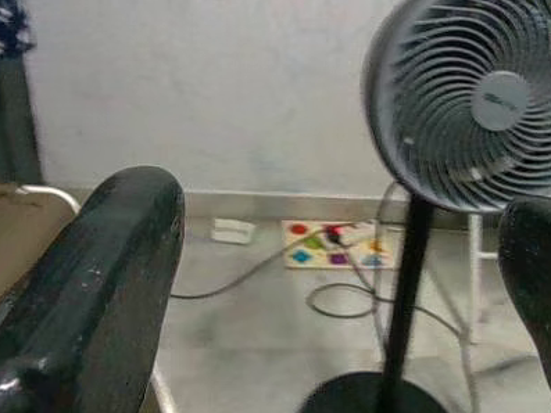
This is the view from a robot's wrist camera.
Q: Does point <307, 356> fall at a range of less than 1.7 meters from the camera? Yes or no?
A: yes
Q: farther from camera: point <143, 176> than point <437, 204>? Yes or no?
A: no
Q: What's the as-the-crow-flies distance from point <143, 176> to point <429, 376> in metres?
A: Estimated: 1.081 meters.
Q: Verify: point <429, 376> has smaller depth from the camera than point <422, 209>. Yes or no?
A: no
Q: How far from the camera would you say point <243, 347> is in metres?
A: Looks like 1.124 meters.
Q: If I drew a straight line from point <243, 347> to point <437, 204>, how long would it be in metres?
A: Estimated: 0.642 meters.
